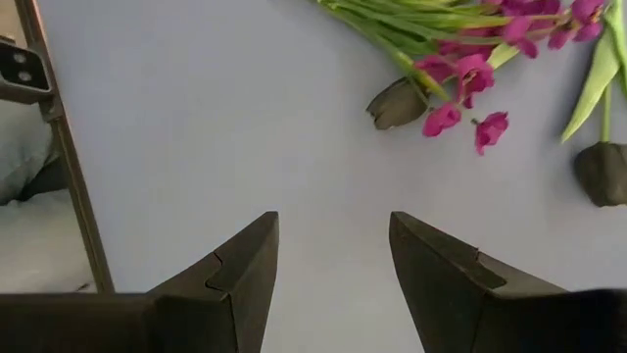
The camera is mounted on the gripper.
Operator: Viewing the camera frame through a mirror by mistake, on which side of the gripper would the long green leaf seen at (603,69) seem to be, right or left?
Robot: Left
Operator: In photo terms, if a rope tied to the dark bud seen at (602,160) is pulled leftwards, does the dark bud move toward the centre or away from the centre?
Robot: Toward the centre
